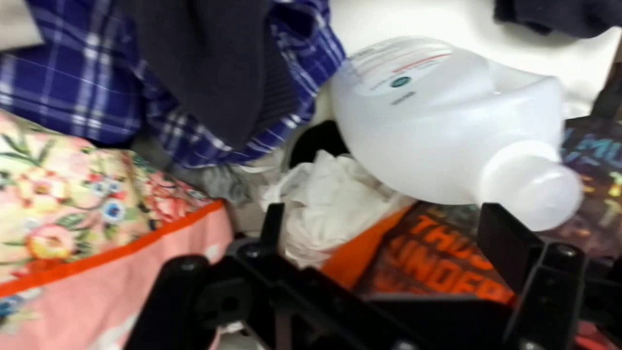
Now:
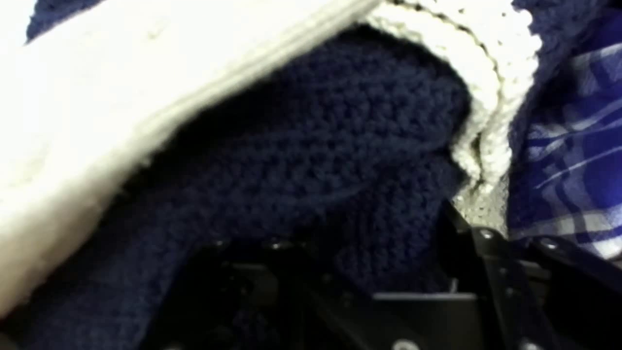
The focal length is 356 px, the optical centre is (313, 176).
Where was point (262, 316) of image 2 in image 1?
on the gripper
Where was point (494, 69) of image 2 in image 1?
out of view
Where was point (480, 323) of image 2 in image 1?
on the gripper
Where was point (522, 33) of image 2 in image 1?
out of view
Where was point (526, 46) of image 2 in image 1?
out of view
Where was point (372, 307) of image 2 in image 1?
on the gripper
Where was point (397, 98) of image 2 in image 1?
out of view
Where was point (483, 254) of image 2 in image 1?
on the gripper
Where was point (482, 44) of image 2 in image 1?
out of view
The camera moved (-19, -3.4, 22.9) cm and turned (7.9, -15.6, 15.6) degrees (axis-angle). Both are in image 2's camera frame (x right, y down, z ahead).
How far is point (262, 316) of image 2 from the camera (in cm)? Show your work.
In image 1: it moves with the camera, so can't triangulate
Depth ≈ 11.5 cm
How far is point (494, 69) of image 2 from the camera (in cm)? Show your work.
In image 1: out of view, so can't triangulate
Depth ≈ 11.8 cm
